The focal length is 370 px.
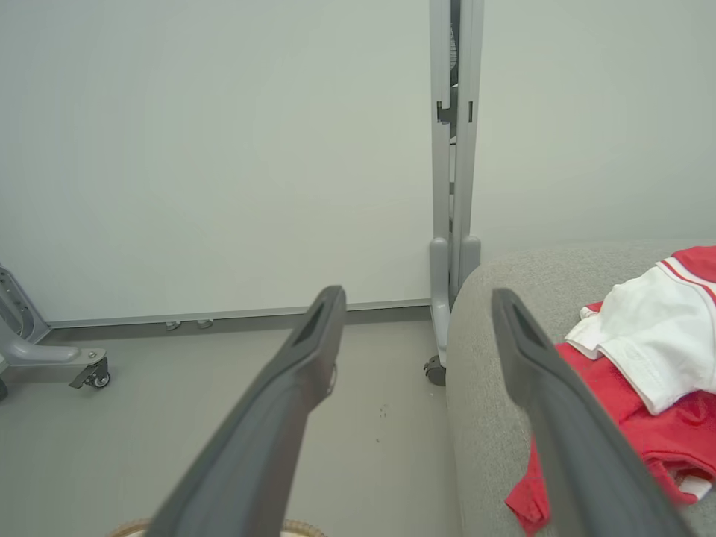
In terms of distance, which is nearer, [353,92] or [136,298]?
[353,92]

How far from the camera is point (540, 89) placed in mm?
595

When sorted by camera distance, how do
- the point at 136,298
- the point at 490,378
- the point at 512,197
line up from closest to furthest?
the point at 490,378, the point at 512,197, the point at 136,298

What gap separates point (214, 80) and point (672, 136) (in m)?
0.830

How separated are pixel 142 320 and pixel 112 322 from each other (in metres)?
0.074

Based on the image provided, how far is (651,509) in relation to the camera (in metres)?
0.048

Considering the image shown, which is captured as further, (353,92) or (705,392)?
(353,92)

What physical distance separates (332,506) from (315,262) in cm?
45.6

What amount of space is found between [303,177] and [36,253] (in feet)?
2.030

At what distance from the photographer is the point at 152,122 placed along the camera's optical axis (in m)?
0.688

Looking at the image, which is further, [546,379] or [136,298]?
[136,298]

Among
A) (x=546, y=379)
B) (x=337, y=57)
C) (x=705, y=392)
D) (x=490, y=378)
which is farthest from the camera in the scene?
(x=337, y=57)

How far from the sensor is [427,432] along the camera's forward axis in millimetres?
644

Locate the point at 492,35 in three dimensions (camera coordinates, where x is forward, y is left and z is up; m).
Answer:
(0.564, -0.216, 0.378)

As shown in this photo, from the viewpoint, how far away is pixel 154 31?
610 millimetres

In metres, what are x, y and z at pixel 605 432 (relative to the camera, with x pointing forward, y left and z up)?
(0.060, -0.044, -0.029)

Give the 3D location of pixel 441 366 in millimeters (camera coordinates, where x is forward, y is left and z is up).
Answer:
(703, -162, -192)

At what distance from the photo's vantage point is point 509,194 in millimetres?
697

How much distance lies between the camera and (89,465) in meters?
0.696

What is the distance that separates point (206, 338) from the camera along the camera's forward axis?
0.954 m

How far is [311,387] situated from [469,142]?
0.665m

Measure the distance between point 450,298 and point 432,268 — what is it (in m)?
0.096

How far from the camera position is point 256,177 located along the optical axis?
726 millimetres
